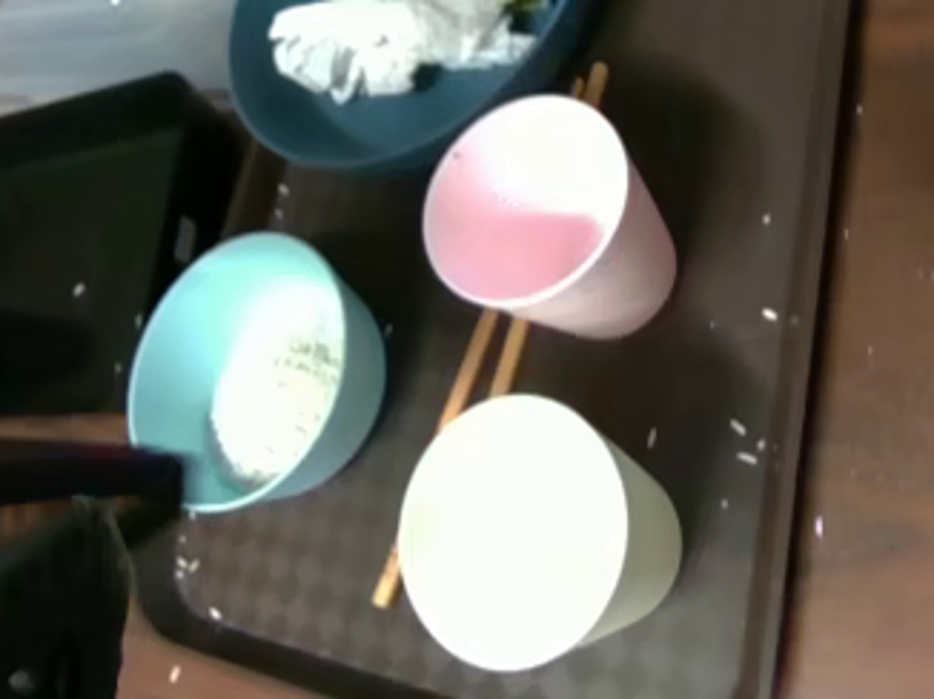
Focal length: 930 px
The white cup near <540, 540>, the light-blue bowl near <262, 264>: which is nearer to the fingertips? the white cup
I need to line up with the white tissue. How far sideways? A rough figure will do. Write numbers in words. left by ten centimetres
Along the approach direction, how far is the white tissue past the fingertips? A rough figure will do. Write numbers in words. thirty-seven centimetres
